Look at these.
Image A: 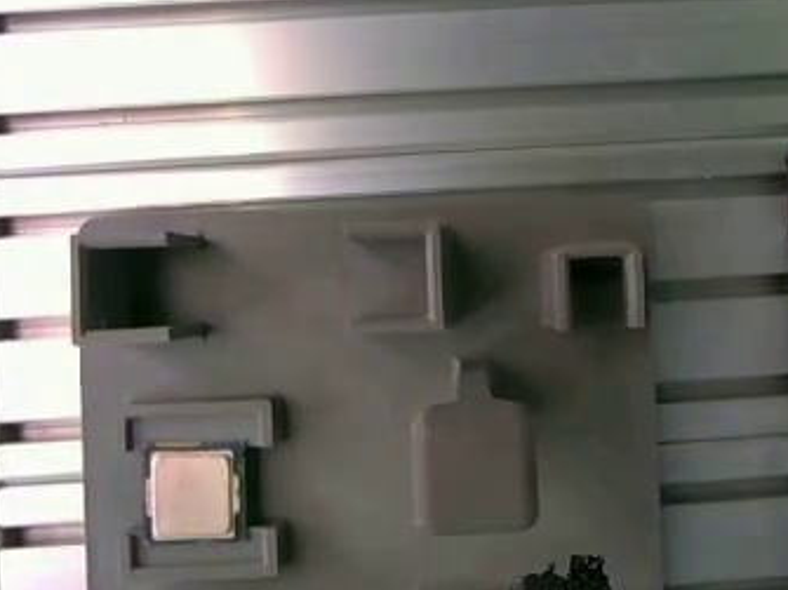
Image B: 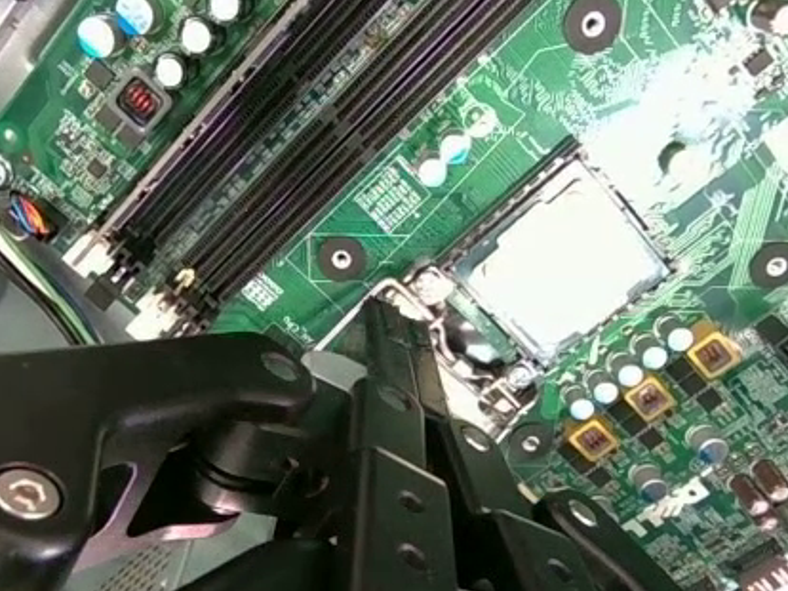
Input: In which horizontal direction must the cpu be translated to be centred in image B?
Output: left
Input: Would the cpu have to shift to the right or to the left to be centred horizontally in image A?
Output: right
